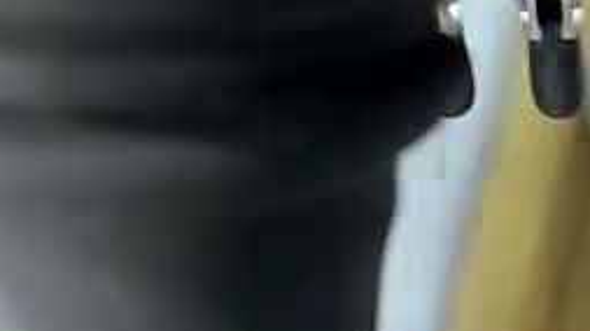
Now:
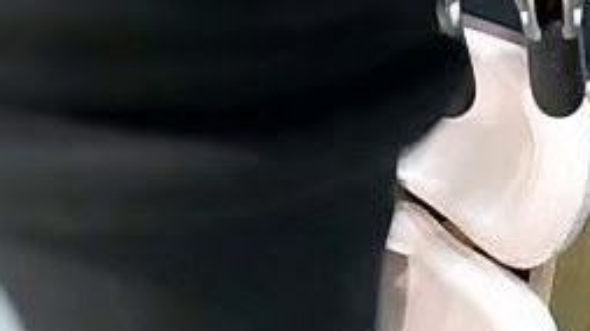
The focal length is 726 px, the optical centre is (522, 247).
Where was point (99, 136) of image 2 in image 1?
on the gripper
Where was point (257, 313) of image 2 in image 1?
on the gripper
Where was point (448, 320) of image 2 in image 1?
out of view
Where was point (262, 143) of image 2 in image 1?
on the gripper
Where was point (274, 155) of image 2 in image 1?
on the gripper
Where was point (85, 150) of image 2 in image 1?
on the gripper
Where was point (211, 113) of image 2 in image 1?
on the gripper
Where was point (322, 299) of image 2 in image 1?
on the gripper
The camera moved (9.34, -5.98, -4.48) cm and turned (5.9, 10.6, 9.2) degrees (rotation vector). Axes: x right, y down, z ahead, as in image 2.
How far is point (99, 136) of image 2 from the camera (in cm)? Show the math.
Match in image 1: it moves with the camera, so can't triangulate
Estimated depth ~ 4.3 cm
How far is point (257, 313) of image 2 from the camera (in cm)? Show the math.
Match in image 1: it moves with the camera, so can't triangulate
Estimated depth ~ 5.2 cm
